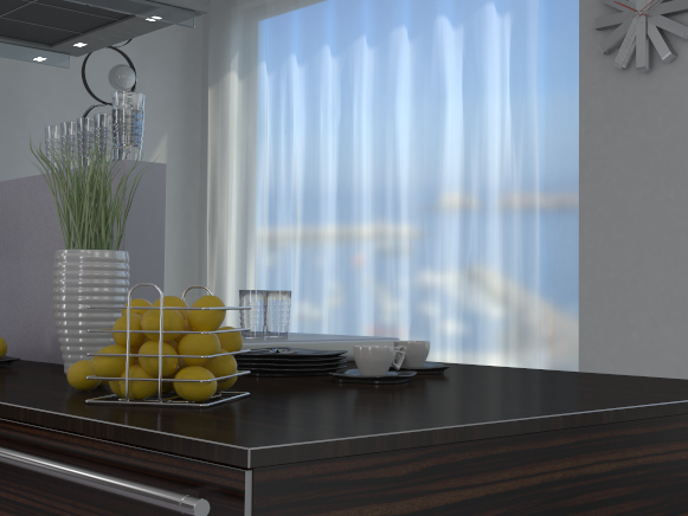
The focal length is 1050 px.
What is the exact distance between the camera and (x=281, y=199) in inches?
261

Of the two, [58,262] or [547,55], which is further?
[547,55]

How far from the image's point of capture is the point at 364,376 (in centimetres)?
192

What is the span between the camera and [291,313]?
655 centimetres

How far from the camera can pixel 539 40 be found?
5.18 m

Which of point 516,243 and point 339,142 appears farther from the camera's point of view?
point 339,142

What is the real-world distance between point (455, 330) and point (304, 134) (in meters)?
1.71

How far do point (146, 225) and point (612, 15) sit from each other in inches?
121

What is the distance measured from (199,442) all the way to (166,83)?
637 centimetres

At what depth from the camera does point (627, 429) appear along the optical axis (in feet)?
5.08

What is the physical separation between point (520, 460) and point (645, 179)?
3415mm

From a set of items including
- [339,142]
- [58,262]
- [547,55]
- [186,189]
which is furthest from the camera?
[186,189]

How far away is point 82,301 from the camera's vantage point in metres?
2.04

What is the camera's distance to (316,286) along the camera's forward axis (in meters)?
6.35

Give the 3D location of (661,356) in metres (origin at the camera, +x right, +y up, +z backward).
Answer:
(1.36, -0.42, -4.48)

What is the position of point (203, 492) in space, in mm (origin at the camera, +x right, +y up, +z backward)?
(-153, -255, -1148)

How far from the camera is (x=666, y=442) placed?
1620 millimetres

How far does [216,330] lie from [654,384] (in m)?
0.87

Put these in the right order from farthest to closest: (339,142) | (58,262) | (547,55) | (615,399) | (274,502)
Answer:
(339,142)
(547,55)
(58,262)
(615,399)
(274,502)

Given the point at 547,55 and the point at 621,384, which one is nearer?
the point at 621,384

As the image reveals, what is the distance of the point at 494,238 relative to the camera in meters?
5.33

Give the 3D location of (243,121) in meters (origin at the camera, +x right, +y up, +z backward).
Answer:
(-0.66, 0.90, -6.91)

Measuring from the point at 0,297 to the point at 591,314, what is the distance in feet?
9.45
